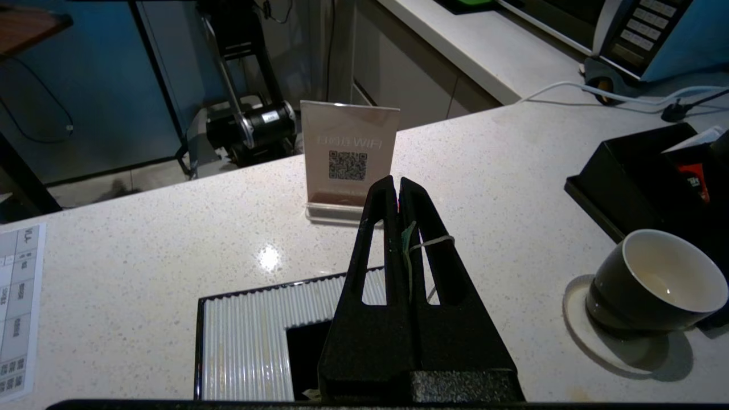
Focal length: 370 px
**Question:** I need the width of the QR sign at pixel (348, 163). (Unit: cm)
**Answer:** 4.3 cm

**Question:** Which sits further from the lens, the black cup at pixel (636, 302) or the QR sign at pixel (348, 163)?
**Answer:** the QR sign

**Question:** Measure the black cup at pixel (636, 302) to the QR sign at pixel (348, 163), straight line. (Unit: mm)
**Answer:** 318 mm

